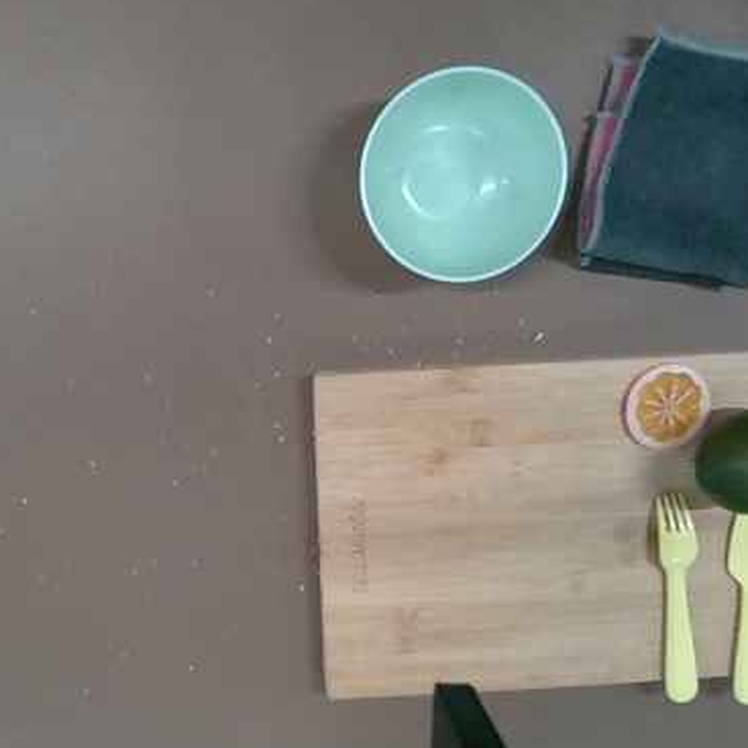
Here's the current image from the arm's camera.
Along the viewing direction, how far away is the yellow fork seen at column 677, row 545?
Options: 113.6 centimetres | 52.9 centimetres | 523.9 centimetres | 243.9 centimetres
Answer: 52.9 centimetres
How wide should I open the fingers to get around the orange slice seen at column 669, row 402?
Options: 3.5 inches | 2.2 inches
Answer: 2.2 inches
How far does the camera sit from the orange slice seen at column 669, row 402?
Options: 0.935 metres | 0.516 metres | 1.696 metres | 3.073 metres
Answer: 0.516 metres
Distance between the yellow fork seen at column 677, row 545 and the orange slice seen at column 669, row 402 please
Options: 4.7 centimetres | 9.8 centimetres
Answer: 9.8 centimetres
